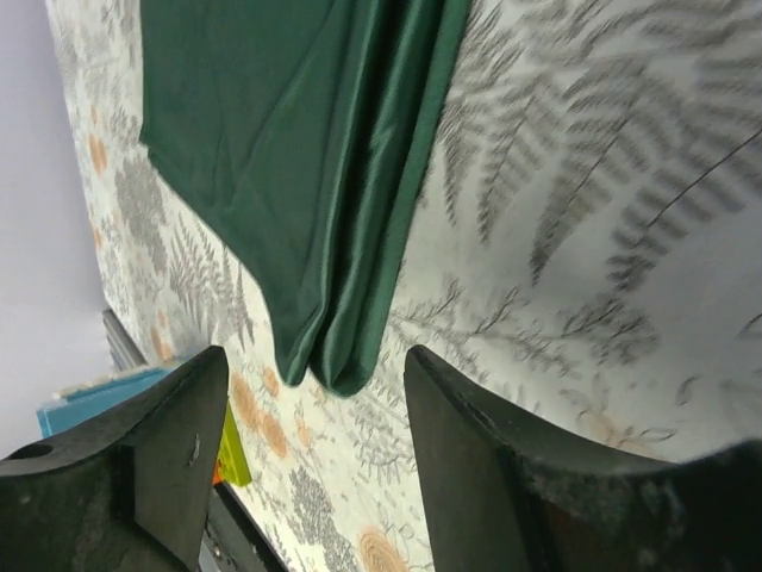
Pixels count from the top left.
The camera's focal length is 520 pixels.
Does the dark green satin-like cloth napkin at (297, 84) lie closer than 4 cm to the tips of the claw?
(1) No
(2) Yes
1

